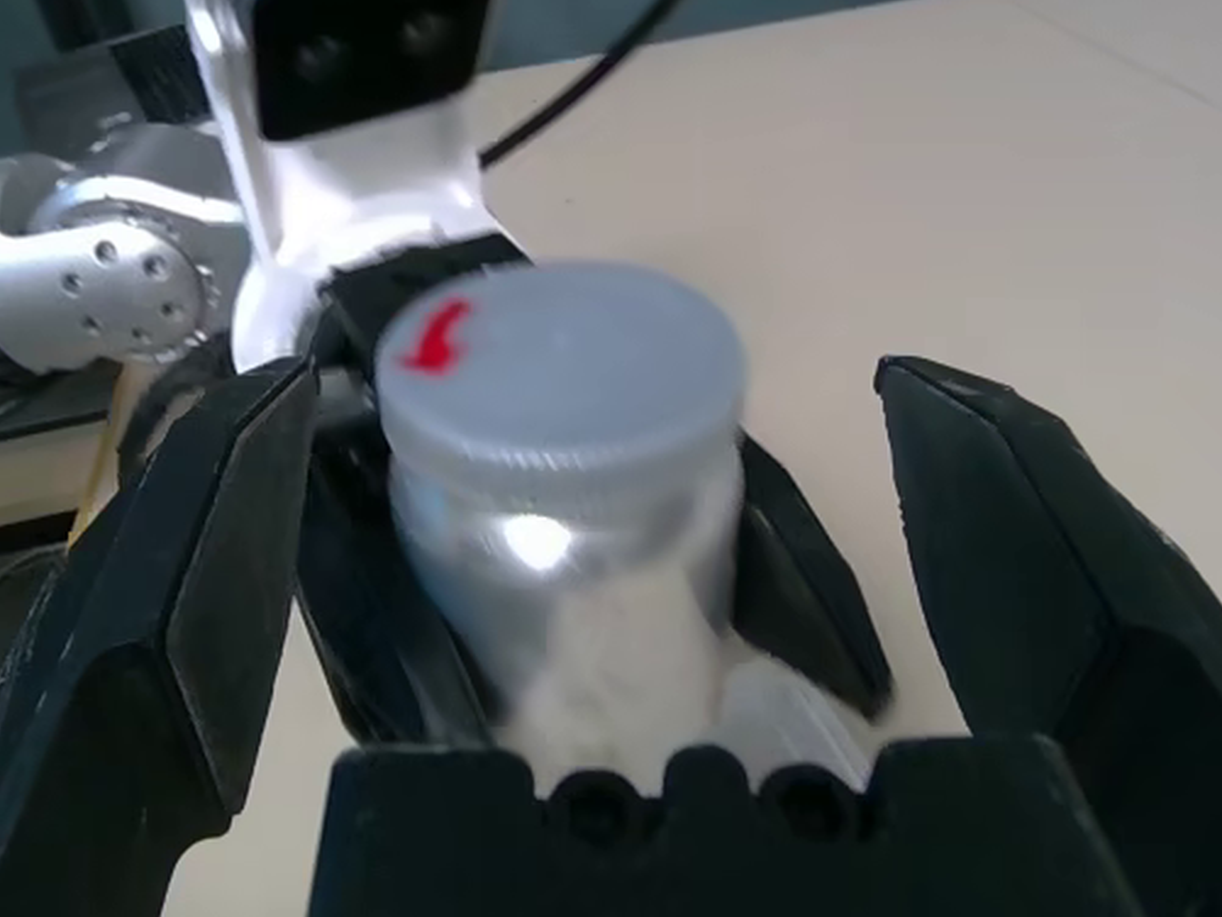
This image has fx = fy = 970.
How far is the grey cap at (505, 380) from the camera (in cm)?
12.6
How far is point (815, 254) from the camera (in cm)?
44.2
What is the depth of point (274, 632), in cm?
10.1
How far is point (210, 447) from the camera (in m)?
0.096
